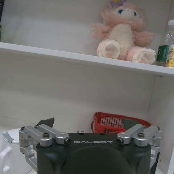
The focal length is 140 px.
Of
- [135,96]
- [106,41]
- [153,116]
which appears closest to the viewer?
[106,41]

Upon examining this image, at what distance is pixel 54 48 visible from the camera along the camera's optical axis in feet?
2.20

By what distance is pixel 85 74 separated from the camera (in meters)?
0.68

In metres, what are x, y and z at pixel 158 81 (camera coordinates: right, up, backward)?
(0.313, 0.023, -0.633)

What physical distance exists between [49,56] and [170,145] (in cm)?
50.3

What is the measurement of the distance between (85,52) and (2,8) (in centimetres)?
44.9

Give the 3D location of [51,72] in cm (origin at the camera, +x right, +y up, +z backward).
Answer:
(-17.0, 7.1, -68.3)

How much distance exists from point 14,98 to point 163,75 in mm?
685

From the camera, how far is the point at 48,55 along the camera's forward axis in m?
0.46

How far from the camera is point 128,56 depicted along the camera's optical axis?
510 millimetres

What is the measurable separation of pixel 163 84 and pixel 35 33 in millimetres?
615

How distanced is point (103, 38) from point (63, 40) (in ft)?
0.67

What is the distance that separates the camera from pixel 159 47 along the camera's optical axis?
527mm

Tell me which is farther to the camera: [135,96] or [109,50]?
[135,96]

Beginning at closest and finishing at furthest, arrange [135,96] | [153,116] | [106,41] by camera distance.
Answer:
[106,41], [153,116], [135,96]

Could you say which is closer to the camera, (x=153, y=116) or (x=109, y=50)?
(x=109, y=50)

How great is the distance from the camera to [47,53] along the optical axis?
43.6cm

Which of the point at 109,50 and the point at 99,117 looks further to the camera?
the point at 99,117

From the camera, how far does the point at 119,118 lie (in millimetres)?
678

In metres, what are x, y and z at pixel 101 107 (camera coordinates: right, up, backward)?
(0.071, -0.098, -0.691)

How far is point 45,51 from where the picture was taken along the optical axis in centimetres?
43.6

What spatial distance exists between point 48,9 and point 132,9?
378mm

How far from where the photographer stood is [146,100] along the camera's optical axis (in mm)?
680
